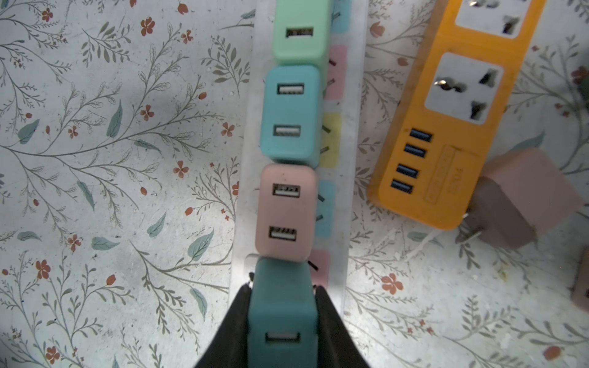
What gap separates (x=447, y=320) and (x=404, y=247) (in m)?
0.054

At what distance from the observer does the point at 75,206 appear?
20.4cm

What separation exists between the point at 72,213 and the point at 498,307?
1.201 feet

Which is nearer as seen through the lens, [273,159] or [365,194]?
[273,159]

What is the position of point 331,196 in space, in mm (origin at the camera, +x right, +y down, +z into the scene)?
(30, 10, 133)

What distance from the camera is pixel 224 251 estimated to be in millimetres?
176

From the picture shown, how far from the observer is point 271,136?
0.098 metres

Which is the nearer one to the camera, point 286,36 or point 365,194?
point 286,36

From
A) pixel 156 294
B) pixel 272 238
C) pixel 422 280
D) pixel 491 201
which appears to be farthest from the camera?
pixel 156 294

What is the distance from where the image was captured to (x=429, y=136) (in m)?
0.126

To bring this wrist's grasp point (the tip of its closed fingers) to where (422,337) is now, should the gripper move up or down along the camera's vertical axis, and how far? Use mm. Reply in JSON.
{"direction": "down", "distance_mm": 54}

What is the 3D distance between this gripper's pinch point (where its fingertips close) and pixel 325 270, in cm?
4.4

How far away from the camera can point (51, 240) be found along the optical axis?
0.681ft

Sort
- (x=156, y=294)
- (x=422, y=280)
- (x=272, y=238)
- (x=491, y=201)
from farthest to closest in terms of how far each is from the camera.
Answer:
(x=156, y=294), (x=422, y=280), (x=491, y=201), (x=272, y=238)

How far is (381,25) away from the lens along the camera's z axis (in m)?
0.162

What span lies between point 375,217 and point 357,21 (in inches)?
5.02

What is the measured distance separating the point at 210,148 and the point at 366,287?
165 millimetres

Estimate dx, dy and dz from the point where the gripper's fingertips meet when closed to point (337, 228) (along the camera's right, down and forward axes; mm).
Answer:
(33, -22, 37)

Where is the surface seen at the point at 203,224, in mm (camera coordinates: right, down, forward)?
(-71, 36, 181)

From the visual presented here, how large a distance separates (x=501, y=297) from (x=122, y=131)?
33.2 cm

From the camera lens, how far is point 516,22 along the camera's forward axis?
0.394 ft

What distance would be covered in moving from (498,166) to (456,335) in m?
0.111

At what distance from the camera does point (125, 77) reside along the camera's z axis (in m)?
0.201

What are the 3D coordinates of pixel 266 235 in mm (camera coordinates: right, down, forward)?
(-9, 24, 95)

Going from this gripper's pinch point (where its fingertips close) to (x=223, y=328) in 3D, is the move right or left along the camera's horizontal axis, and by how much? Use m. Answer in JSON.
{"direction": "left", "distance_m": 0.021}

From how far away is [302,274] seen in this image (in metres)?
0.090

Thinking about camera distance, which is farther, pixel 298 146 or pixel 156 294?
pixel 156 294
